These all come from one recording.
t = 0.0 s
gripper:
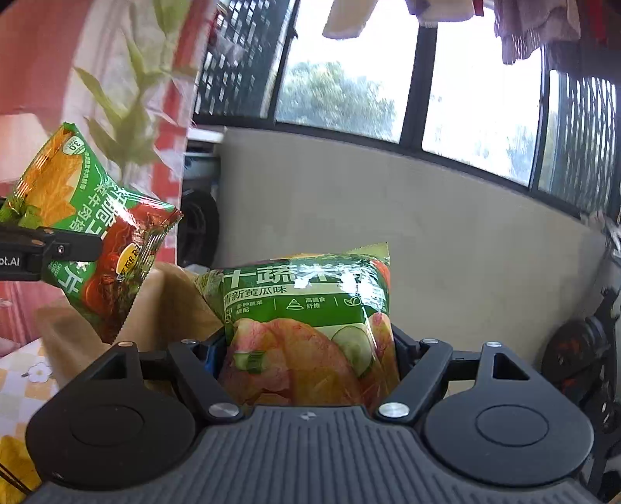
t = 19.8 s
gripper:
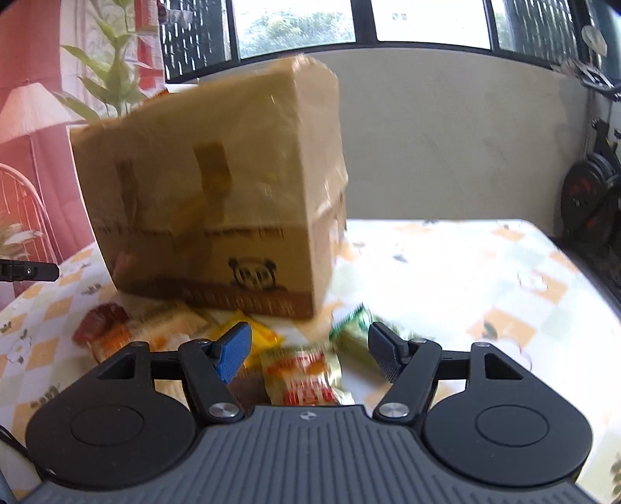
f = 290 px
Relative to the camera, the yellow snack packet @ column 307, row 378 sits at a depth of 189 mm.
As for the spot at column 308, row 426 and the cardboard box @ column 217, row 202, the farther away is the cardboard box @ column 217, row 202.
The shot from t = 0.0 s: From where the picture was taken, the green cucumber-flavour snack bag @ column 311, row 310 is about 109 mm away.
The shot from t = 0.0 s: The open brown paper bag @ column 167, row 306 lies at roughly 334 mm from the camera.
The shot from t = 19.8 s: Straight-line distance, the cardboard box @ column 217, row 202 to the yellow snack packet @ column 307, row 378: 150 mm.
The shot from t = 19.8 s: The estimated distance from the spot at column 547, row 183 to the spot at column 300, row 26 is 1601 mm.
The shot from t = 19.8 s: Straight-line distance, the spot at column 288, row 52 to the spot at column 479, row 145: 1105 mm.
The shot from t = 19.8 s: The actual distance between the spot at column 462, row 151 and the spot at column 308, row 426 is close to 1516 mm.
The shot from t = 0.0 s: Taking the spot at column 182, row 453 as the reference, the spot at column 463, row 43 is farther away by 999 mm.
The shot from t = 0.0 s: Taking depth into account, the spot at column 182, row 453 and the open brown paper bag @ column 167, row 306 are 335 mm apart.
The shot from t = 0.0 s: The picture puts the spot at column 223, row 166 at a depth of 1383 mm.
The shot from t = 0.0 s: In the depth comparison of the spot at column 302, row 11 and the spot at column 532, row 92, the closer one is the spot at column 532, row 92.
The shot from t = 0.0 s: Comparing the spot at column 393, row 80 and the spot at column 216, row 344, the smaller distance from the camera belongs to the spot at column 216, row 344.
